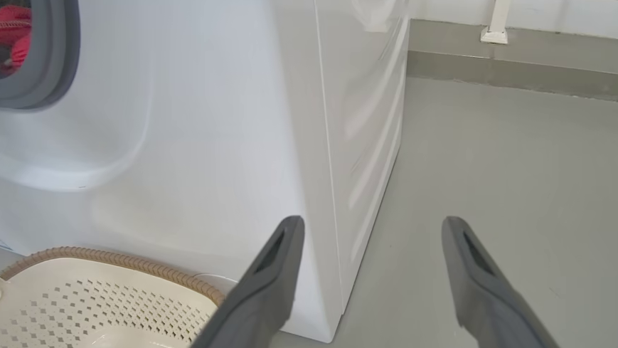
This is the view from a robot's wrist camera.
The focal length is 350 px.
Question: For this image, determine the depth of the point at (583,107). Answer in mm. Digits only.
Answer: 813

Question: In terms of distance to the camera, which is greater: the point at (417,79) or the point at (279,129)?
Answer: point at (417,79)

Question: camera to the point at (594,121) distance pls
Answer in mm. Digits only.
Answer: 763

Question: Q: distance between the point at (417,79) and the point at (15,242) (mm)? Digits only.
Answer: 939

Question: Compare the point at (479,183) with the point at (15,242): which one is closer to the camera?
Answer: point at (15,242)

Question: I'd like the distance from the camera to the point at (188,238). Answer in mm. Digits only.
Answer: 353

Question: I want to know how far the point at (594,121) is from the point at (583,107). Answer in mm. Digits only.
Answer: 67

